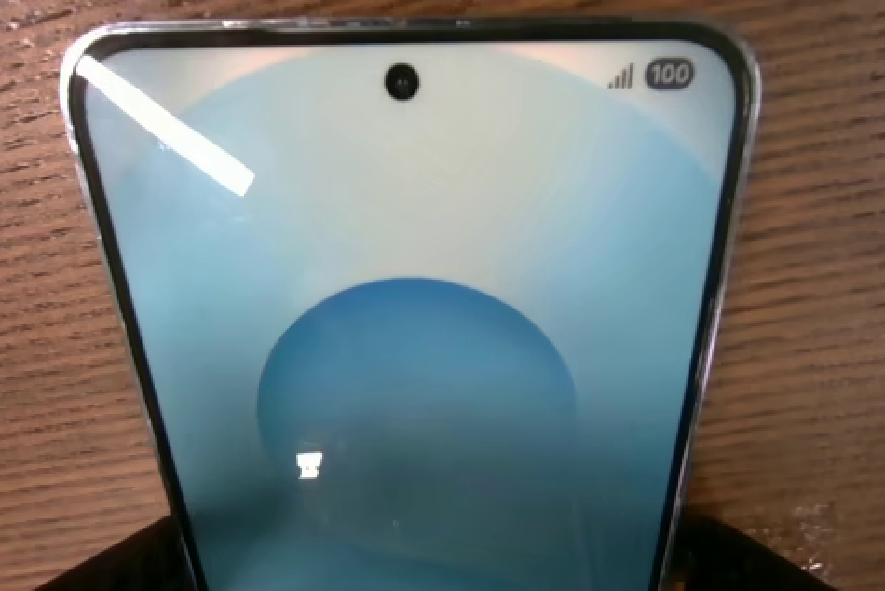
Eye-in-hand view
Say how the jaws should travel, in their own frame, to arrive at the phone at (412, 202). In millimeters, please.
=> 4 to the left, 56 up and 2 back
